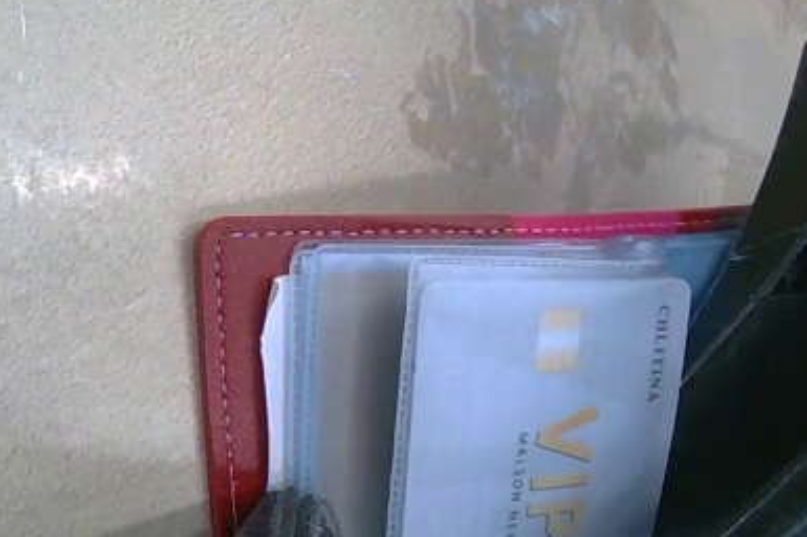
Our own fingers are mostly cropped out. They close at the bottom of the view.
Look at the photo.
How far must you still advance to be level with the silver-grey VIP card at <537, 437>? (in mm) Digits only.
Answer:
10
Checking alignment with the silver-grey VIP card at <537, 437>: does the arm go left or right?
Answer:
right
